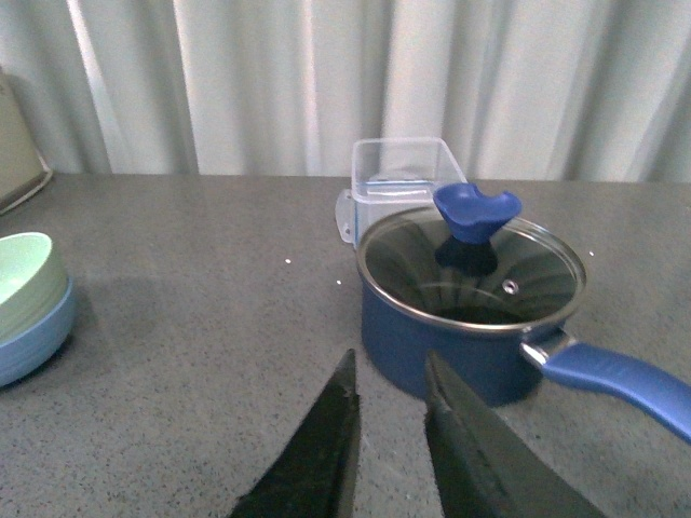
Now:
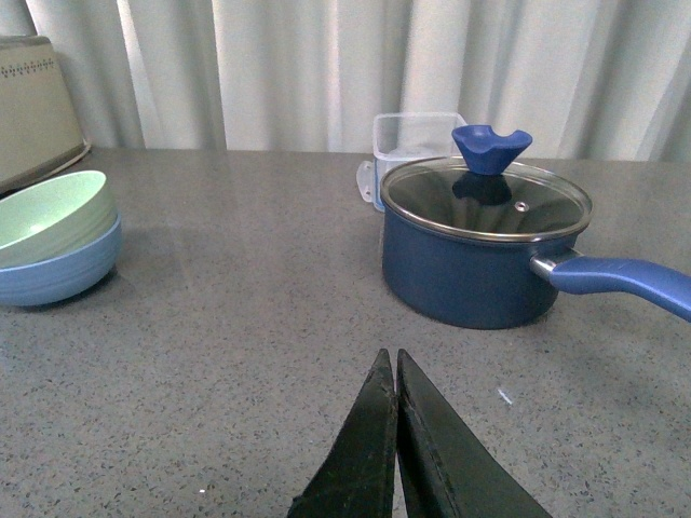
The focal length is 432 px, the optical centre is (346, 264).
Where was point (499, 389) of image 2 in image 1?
hidden
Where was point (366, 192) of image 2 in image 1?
[345, 230]
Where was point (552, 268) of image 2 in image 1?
[543, 359]
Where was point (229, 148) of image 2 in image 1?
[202, 172]
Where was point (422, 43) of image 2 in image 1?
[403, 63]
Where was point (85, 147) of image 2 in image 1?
[47, 174]
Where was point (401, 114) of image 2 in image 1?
[382, 140]
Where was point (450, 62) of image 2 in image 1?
[433, 81]
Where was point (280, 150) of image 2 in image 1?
[255, 174]
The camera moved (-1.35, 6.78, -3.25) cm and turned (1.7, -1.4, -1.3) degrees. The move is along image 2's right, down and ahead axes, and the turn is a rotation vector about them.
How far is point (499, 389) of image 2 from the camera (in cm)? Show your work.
Same point in image 1: hidden, so can't triangulate
Depth by eye ≈ 29.8 cm
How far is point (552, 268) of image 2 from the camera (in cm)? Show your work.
Same point in image 1: (543, 359)
Lens distortion: small
Without the rotation = (543, 359) rotated by (-1.7, 1.4, 1.3) degrees = (555, 378)
Parallax in y = 378 - 268 = 110 px
Pixels from centre = 378 - 264 = 114 px
Depth = (focal length × move down - pixels from centre × move ahead) / parallax = (432 × 6.78 - 114 × (-3.25)) / 110 = (2928.96 - (-370.5)) / 110 = 3299.46 / 110 = 30.0 cm
